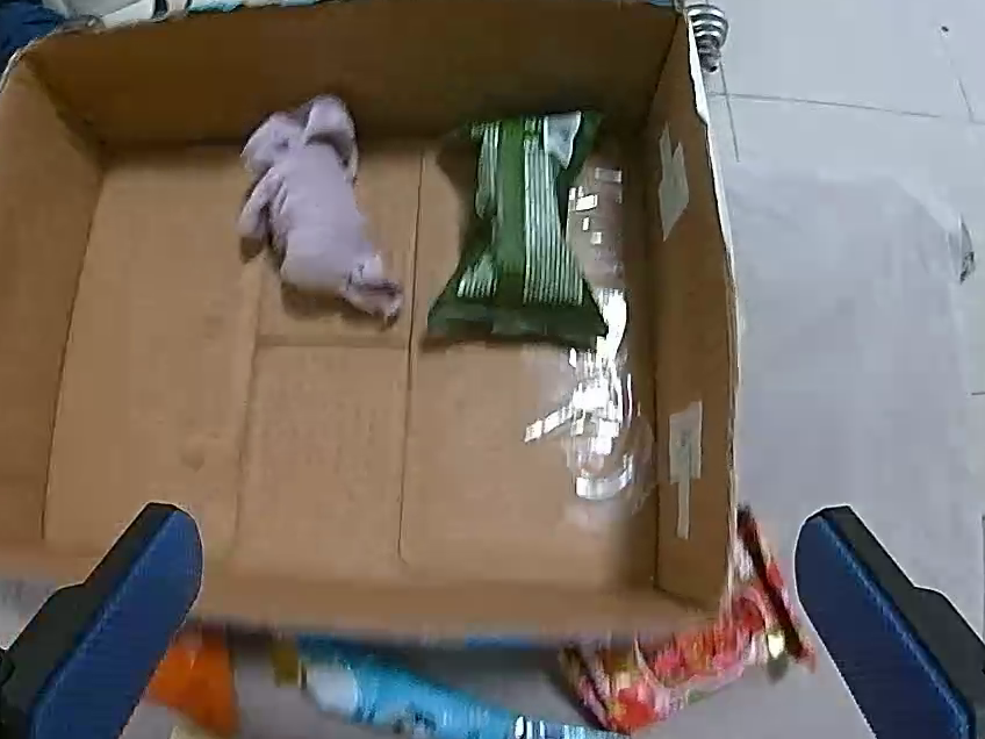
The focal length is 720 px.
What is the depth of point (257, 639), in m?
0.30
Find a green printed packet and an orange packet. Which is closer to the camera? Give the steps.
Green printed packet: pixel (517, 285), depth ≈ 31.0 cm
Orange packet: pixel (195, 683), depth ≈ 27.3 cm
Compare the depths: 27.3 < 31.0
Closer: orange packet
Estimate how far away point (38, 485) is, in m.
0.31
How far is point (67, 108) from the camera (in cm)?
33.1
